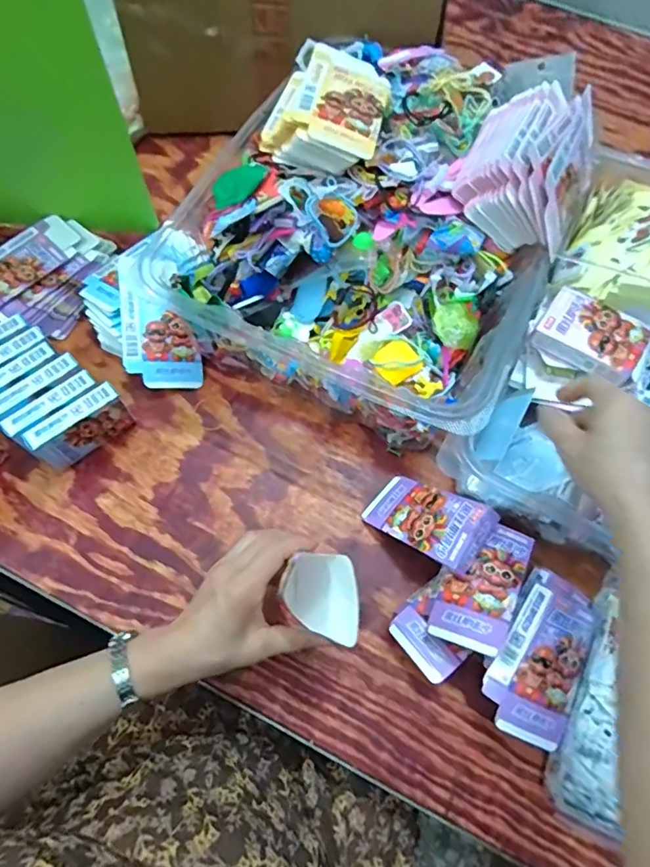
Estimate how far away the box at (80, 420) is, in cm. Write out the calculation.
Endpoints: (34, 457), (122, 401)
Physical size: about 10.6 cm
Size in the image = sqrt((122 - 34)^2 + (457 - 401)^2) = 104 px
Focal length: about 520 px
Distance = focal length * physical size / size in the image = 520 * 10.6 / 104 = 53.0 cm
